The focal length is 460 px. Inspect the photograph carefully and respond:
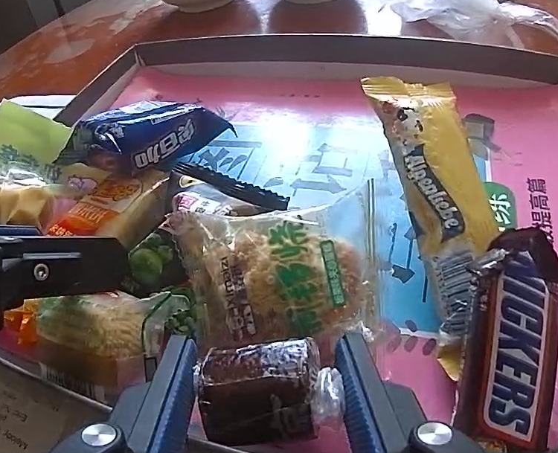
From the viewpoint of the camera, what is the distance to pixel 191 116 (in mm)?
203

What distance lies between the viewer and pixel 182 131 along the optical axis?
0.203 m

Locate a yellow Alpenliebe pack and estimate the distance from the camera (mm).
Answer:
[428, 170], 150 mm

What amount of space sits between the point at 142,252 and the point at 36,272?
4.6cm

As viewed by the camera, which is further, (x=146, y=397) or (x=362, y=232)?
(x=362, y=232)

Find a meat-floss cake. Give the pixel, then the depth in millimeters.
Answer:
[280, 282], 129 millimeters

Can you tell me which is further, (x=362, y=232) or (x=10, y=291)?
(x=362, y=232)

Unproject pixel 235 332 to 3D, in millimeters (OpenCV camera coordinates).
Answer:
(-13, 31, 130)

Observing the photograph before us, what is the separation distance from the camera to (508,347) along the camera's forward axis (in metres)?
0.108

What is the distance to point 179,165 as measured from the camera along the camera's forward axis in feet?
0.631

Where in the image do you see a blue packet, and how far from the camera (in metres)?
[146,140], 0.192 metres

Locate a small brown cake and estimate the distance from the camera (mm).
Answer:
(259, 393), 105 mm

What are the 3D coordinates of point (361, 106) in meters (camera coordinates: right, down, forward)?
(0.047, -0.067, 0.247)

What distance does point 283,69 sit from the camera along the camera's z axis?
0.909ft

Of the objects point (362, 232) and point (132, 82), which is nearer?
point (362, 232)

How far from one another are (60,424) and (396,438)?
13.5 centimetres

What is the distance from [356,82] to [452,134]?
124 mm

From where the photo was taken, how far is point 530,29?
0.261m

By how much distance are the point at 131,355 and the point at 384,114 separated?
0.408 feet

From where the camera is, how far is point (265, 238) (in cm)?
13.6

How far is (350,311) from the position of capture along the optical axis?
128 millimetres
